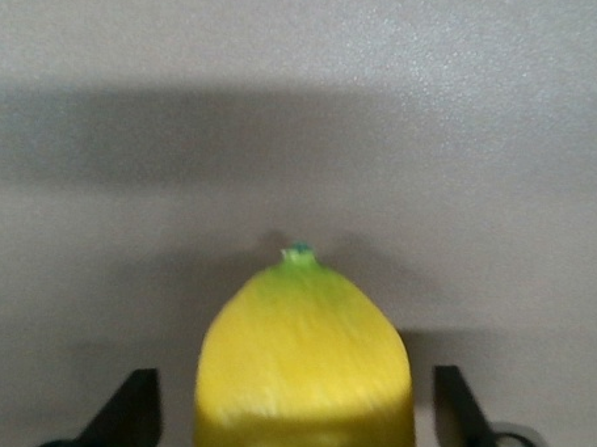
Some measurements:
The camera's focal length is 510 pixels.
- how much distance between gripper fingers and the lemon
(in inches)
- 2.0 in
